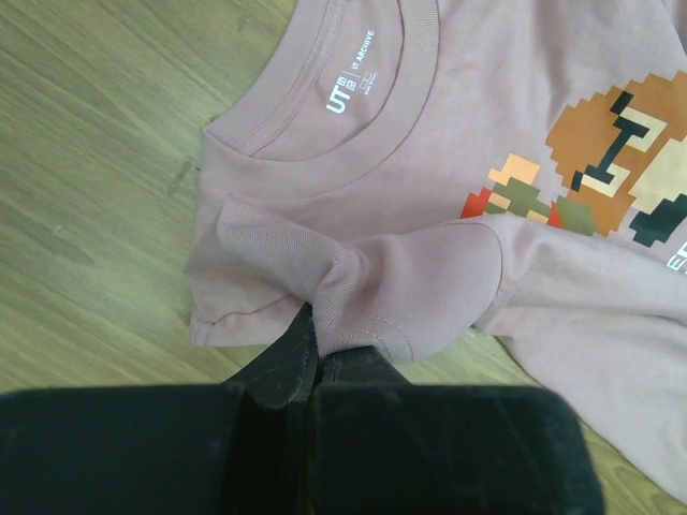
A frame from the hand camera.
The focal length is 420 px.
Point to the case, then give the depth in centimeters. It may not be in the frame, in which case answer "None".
None
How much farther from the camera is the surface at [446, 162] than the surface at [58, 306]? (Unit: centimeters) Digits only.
3.9
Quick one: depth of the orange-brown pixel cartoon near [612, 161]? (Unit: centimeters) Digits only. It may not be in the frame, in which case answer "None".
27.2
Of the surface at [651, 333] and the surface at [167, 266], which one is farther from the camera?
surface at [651, 333]
